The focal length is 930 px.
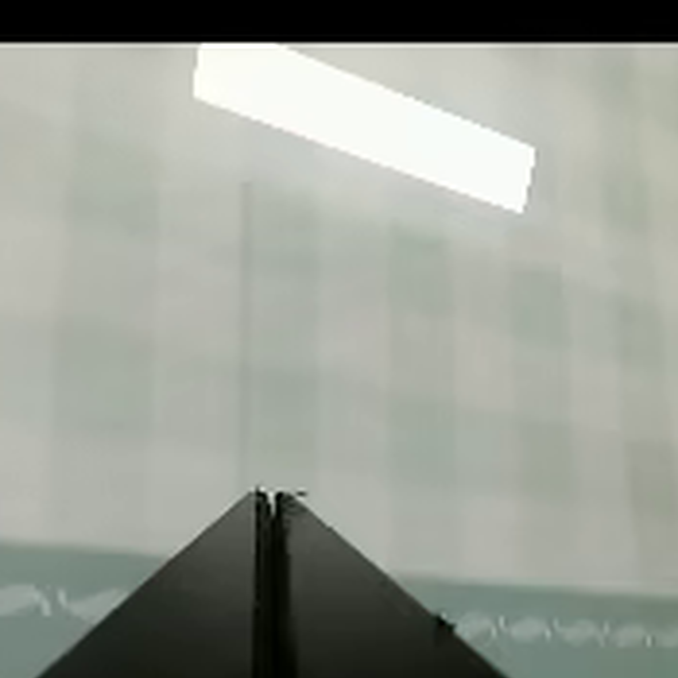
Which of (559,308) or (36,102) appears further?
(559,308)

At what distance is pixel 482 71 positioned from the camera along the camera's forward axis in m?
0.50

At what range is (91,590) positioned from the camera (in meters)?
0.32

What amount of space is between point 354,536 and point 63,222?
0.564 ft

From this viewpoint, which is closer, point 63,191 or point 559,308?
point 63,191

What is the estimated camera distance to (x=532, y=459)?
454mm

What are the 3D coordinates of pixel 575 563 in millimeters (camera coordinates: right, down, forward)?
(114, 109, 453)

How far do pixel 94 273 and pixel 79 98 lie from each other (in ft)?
0.23

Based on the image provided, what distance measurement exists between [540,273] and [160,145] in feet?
0.70

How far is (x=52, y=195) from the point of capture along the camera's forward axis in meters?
0.35

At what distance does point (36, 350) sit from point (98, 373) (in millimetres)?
24

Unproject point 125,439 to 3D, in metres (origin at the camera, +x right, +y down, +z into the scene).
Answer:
(-0.079, 0.037, 0.339)

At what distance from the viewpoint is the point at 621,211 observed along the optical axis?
0.54 meters

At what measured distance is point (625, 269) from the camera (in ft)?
1.73

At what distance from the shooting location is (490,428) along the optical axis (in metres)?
0.44

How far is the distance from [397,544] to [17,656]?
0.17 m

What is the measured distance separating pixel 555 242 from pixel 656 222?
8.8 centimetres

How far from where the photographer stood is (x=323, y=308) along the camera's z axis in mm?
405

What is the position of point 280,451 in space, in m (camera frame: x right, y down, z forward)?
(-0.024, 0.046, 0.376)

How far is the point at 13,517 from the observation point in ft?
1.01

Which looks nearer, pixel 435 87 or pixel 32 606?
pixel 32 606
